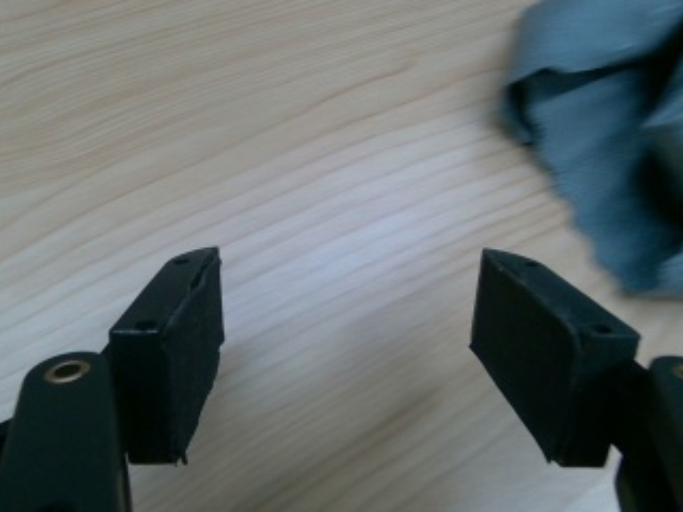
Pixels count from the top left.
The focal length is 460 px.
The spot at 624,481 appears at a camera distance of 6.6 centimeters.
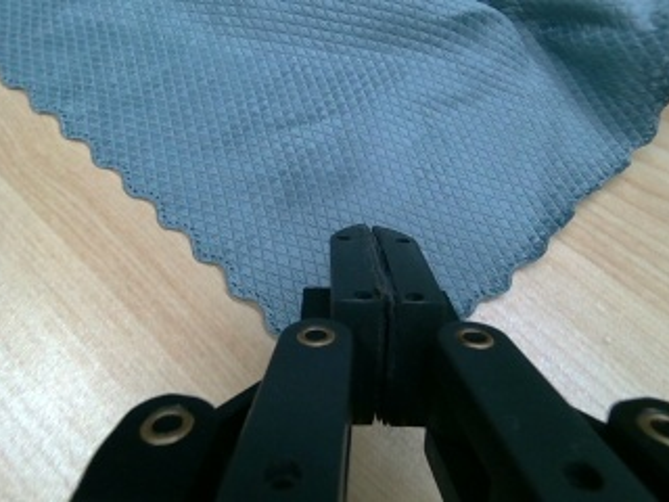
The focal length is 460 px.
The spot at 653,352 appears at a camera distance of 11.4 centimeters.
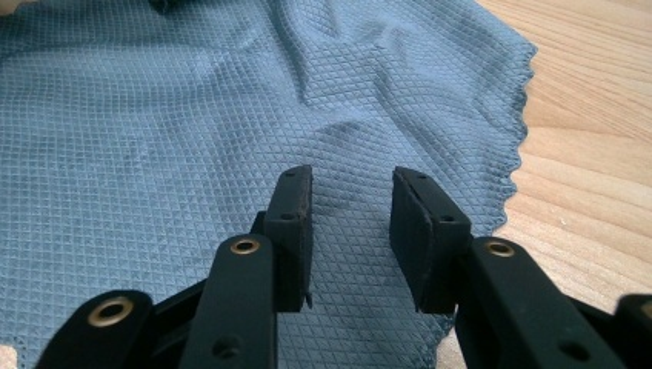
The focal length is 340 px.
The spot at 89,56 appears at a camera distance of 13.5 centimeters.
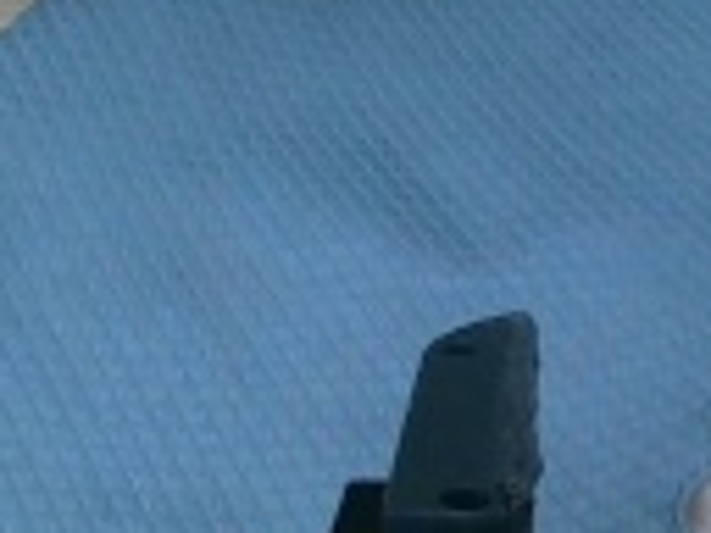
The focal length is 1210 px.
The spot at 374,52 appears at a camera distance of 19.3 centimeters.
